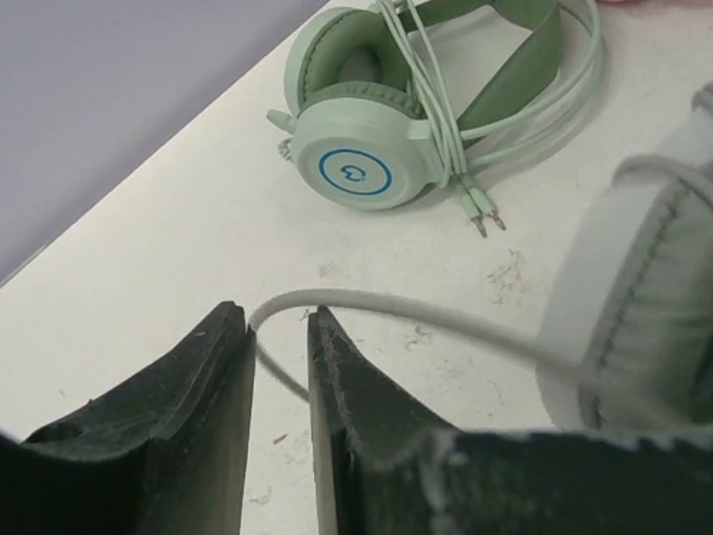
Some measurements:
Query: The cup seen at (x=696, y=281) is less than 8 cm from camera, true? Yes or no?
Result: no
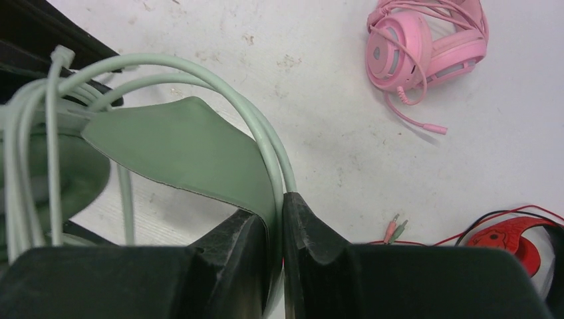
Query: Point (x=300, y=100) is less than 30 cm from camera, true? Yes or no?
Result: no
